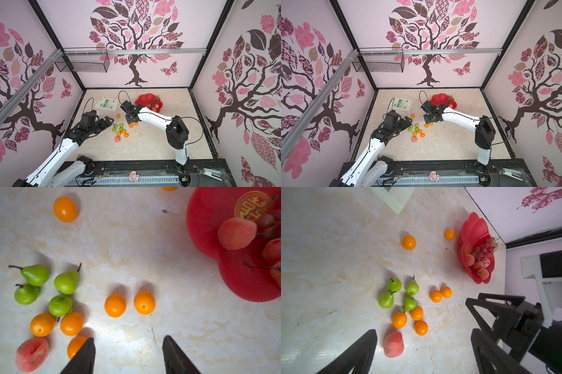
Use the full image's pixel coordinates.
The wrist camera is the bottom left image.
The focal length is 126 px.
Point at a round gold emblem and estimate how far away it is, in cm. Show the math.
Position in the image: (252, 204)
Endpoints: (237, 201), (271, 209)
Apparent size = √((271 - 237)² + (209 - 201)²) = 35 px
Real size ≈ 5.4 cm
Depth = focal length × real size / apparent size = 126 × 5.4 / 35 = 19.4 cm
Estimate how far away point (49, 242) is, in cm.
20.7
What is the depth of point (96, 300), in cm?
20.8
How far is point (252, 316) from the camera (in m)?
0.20
